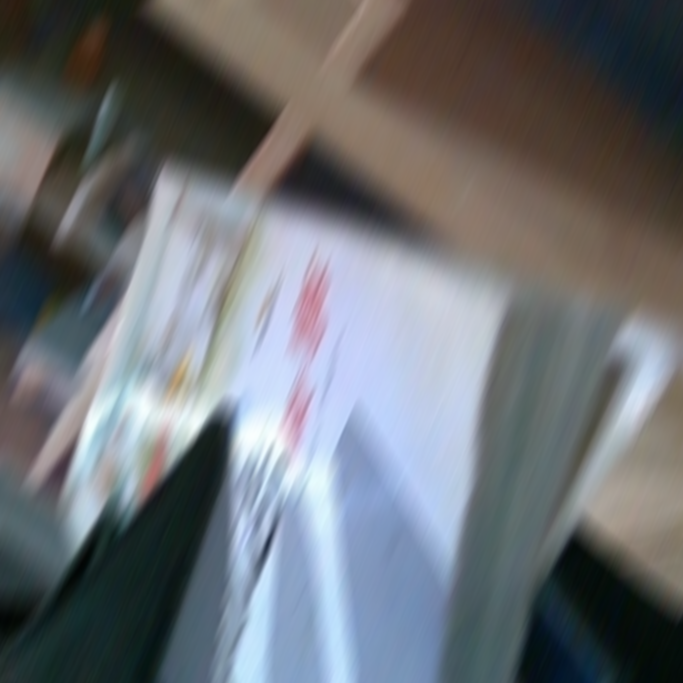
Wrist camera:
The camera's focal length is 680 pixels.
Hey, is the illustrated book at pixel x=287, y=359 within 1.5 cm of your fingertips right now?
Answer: no
